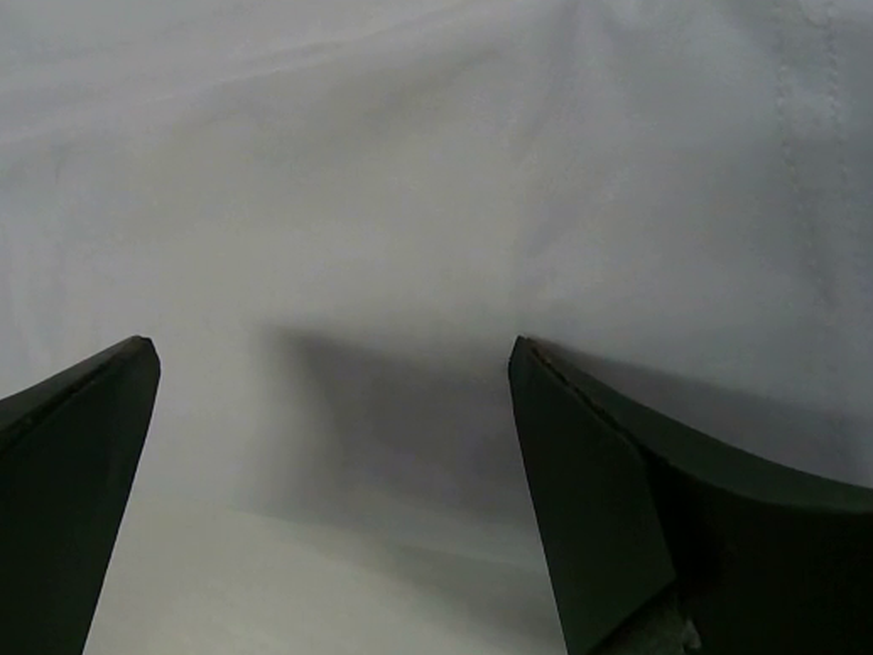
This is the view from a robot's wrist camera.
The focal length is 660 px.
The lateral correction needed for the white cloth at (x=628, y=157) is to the right.
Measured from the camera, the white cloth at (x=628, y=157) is 5.1in away.
